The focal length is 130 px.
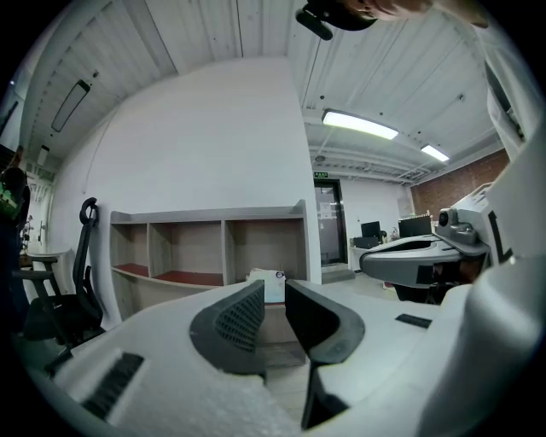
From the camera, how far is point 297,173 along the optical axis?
0.543m

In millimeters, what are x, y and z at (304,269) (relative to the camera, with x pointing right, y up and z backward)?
(98, -164, -389)

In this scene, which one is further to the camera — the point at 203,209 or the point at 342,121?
the point at 342,121

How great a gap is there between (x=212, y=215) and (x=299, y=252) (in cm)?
33.5

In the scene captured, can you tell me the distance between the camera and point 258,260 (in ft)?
1.597

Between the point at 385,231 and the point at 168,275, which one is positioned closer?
the point at 168,275

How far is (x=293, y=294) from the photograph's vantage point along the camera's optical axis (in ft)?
0.302

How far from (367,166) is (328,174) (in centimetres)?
111.3

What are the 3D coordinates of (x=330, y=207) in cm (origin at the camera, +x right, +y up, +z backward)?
(148.9, 26.2, -318.5)

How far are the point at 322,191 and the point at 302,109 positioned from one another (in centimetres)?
213.9

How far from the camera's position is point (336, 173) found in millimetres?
2978

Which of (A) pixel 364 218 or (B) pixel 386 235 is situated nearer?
(B) pixel 386 235

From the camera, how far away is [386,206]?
3146 mm

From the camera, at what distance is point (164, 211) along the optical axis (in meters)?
0.490

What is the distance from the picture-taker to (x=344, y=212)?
3.088 m

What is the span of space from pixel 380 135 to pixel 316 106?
3.171 ft

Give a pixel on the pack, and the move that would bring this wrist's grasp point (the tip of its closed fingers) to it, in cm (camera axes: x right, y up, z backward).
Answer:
(274, 288), offset (-0.5, -16.8, -26.0)

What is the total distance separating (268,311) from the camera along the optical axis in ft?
1.510
